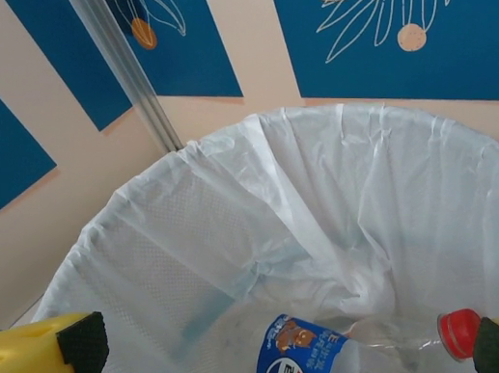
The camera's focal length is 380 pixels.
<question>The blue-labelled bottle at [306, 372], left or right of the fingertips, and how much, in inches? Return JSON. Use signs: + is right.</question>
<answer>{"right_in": 0.5}</answer>
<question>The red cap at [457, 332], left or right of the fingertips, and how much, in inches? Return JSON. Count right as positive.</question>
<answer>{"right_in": 4.4}</answer>
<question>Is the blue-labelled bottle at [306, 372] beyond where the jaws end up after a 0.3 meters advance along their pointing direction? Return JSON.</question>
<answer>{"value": false}</answer>
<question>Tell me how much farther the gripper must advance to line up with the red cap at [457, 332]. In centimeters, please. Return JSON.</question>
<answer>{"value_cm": 11.3}</answer>
